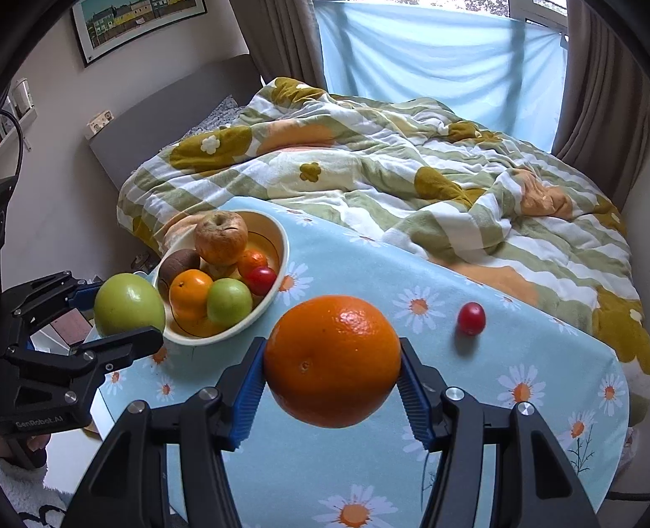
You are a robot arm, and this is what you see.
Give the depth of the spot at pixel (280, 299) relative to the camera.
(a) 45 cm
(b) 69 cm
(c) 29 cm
(c) 29 cm
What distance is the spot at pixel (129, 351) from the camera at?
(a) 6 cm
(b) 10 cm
(b) 10 cm
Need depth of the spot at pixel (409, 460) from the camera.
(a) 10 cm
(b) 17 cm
(b) 17 cm
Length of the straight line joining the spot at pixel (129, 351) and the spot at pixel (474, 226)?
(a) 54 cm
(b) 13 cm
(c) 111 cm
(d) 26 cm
(a) 54 cm
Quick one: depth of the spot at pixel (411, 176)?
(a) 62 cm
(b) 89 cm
(a) 62 cm
